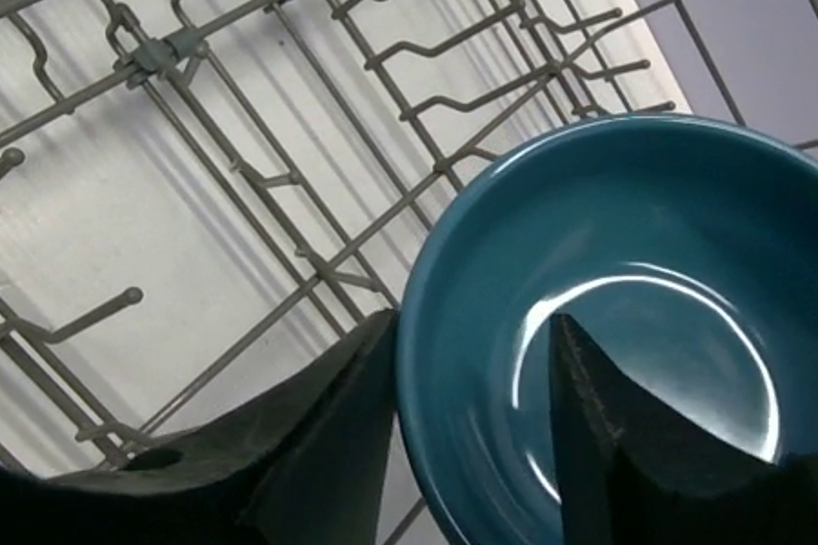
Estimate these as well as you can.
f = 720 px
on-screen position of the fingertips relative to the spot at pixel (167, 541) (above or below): above
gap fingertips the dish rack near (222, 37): 22.2 cm
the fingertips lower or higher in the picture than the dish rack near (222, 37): lower
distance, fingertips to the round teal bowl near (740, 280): 7.6 cm
